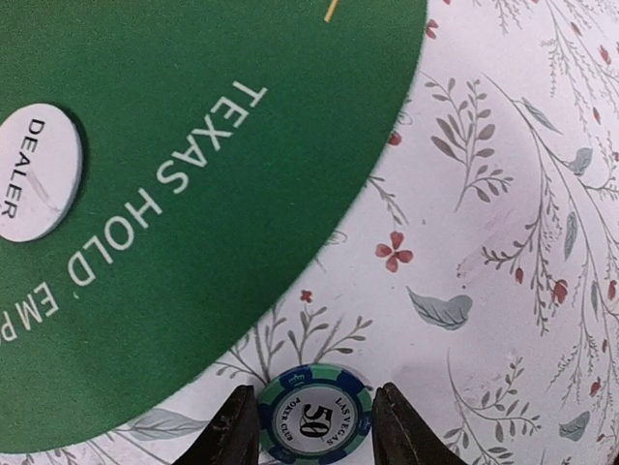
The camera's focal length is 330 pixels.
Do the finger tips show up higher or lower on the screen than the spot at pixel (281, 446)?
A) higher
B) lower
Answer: A
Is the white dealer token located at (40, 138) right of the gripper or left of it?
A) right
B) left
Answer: B
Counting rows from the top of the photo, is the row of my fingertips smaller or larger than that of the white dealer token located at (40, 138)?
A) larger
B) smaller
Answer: A
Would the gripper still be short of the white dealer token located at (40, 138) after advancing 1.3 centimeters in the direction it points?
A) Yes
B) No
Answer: A
